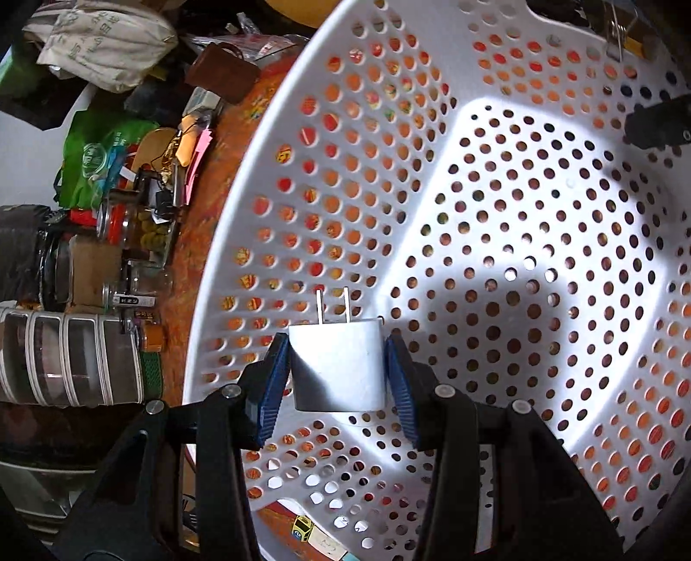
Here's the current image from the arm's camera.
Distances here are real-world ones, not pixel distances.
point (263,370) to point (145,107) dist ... 112.6 cm
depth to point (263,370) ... 8.8 cm
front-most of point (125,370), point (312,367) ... Point (312,367)
